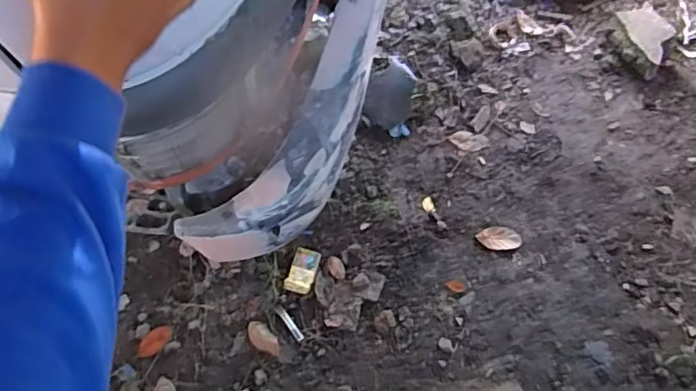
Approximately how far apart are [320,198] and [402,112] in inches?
27.79

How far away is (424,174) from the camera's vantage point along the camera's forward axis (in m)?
1.504

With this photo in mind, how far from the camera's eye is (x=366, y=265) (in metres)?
1.386

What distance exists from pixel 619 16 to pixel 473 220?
0.812 meters

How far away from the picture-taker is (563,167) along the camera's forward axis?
1.516 m

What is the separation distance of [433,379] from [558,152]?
0.705 m

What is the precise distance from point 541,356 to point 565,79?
2.692 feet

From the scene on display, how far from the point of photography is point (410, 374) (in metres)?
1.273

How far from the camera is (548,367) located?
128.4 centimetres

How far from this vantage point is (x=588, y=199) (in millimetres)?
1465

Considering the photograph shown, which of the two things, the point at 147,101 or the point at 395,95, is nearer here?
the point at 147,101

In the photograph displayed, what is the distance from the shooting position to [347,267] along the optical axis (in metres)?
1.387

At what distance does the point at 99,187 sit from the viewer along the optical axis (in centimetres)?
32.7

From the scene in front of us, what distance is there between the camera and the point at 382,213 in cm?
143.5

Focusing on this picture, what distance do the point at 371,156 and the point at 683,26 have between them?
1073 mm

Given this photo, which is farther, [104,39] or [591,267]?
[591,267]

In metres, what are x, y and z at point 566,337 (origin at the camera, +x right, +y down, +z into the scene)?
(0.505, 0.328, 1.311)

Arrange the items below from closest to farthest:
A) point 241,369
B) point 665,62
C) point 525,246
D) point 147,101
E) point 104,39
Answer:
point 104,39 → point 147,101 → point 241,369 → point 525,246 → point 665,62

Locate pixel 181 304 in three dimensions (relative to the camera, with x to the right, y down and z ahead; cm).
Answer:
(-39.1, 25.6, 133.2)

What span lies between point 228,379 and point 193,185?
63.5 centimetres

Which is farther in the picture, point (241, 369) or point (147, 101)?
point (241, 369)

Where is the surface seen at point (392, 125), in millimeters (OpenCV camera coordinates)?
(118, -188, 1525)

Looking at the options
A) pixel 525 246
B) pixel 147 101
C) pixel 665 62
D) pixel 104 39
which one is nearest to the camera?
pixel 104 39
